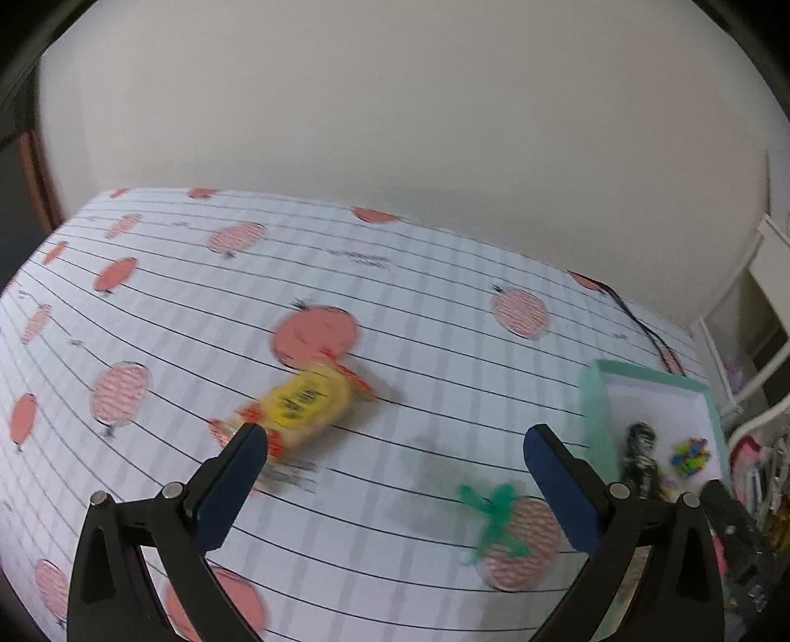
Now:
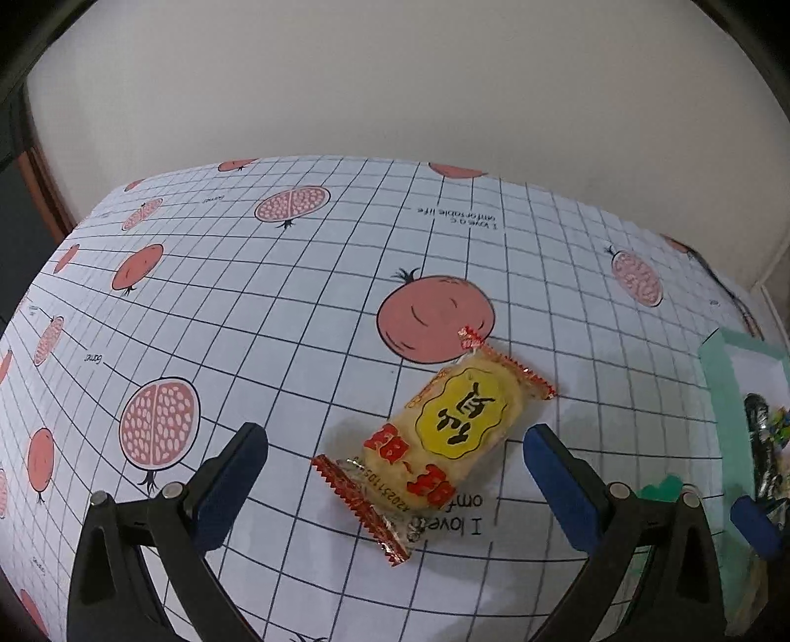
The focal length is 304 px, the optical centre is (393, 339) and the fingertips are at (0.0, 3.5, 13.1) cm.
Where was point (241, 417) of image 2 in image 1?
[173, 392]
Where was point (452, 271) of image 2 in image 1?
[337, 303]
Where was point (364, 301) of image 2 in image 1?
[267, 322]
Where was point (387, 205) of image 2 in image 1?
[306, 245]
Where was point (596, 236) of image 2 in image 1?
[488, 275]
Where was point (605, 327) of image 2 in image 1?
[464, 354]
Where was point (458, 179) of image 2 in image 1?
[374, 223]
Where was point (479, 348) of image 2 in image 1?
[331, 361]
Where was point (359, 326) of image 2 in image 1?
[259, 339]
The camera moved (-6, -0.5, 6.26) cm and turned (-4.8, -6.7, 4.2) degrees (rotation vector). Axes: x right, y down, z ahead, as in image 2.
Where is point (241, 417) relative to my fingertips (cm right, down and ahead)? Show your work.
Match in image 1: (173, 392)
Lens distortion: too large to triangulate
Depth ≈ 14.0 cm
Right of the camera ≈ -7.9 cm
Down from the camera ≈ 4.0 cm
Offset = (right, down, depth) − fingertips = (-7.9, 4.0, 14.0) − (0.0, 3.5, 13.1) = (-7.9, 0.5, 0.9) cm
Between the fingers? no
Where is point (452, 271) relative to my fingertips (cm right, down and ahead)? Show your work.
Match in image 1: (337, 303)
Lens distortion: small
Corrected for the turn = (337, 303) rotated by (4.8, 6.7, -4.2) degrees = (369, 281)
Shift in x = 369 − 452 = -83 px
Pixels from centre = 369 − 393 = -24 px
Depth = (focal length × move right − pixels from centre × move ahead) / shift = (304 × (-6) − (-24) × 6.26) / (-83) = (-1824 − (-150.24)) / (-83) = -1673.76 / (-83) = 20.2 cm
Right of the camera ≈ 4.1 cm
Down from the camera ≈ -4.7 cm
Offset = (right, down, depth) − fingertips = (4.1, -4.7, 20.2) − (0.0, 3.5, 13.1) = (4.1, -8.2, 7.1) cm
Between the fingers? no
